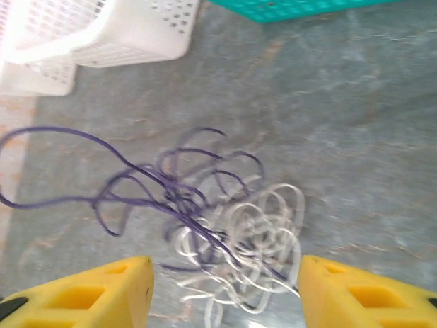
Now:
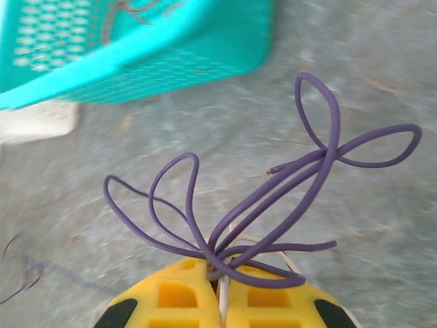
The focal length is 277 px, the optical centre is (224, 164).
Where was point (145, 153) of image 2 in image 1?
[306, 88]
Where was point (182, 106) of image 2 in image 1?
[385, 28]
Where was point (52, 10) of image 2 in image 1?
out of view
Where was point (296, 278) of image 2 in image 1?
on the gripper
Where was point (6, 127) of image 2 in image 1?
[128, 29]
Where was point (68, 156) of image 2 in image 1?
[172, 86]
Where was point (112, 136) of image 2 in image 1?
[248, 64]
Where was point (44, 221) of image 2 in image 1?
[130, 158]
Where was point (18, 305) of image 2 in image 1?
[90, 245]
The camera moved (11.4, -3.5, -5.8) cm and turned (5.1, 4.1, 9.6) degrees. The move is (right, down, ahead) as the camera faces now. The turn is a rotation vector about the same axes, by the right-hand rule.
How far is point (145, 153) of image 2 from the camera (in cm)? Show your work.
Match in image 1: (306, 88)
Lens distortion: small
With the camera's turn undone = (306, 88) rotated by (-5.1, -4.1, -9.6) degrees = (272, 104)
Disparity in x = 272 - 145 = 127 px
Pixels from centre = 272 - 224 = 48 px
Depth = (focal length × move right - pixels from centre × move ahead) / disparity = (277 × 11.4 - 48 × (-5.8)) / 127 = (3157.8 - (-278.4)) / 127 = 3436.2 / 127 = 27.1 cm
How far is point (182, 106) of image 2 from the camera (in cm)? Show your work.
Match in image 1: (385, 28)
Lens distortion: small
With the camera's turn undone = (385, 28) rotated by (-5.1, -4.1, -9.6) degrees = (333, 40)
Disparity in x = 333 - 182 = 151 px
Pixels from centre = 333 - 224 = 109 px
Depth = (focal length × move right - pixels from centre × move ahead) / disparity = (277 × 11.4 - 109 × (-5.8)) / 151 = (3157.8 - (-632.2)) / 151 = 3790 / 151 = 25.1 cm
